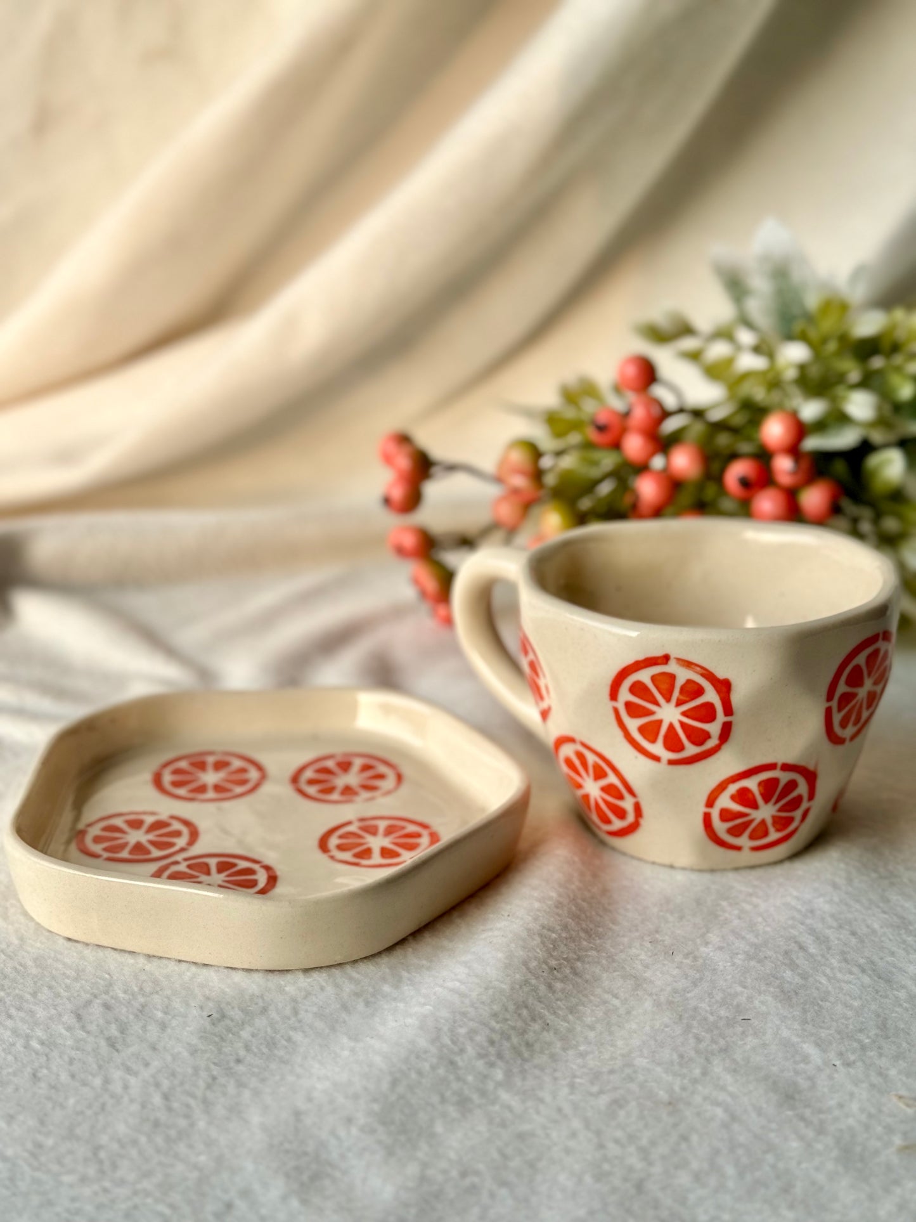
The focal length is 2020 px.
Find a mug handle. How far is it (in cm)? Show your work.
Position in the image: (486, 633)
Edge pixels: (477, 552), (537, 736)
Apparent span = sqrt((537 - 477)^2 + (736 - 552)^2) = 194 px
Actual span ≈ 5.5 cm
Depth = focal length * actual span / apparent span = 2020 * 5.5 / 194 = 57.3 cm
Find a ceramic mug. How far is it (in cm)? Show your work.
Position in the image: (691, 676)
Edge pixels: (457, 624), (871, 716)
Apparent span = sqrt((871 - 457)^2 + (716 - 624)^2) = 424 px
Actual span ≈ 10.7 cm
Depth = focal length * actual span / apparent span = 2020 * 10.7 / 424 = 51.0 cm
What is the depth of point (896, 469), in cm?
63.3
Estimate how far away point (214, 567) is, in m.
0.789
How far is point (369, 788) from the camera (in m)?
0.559
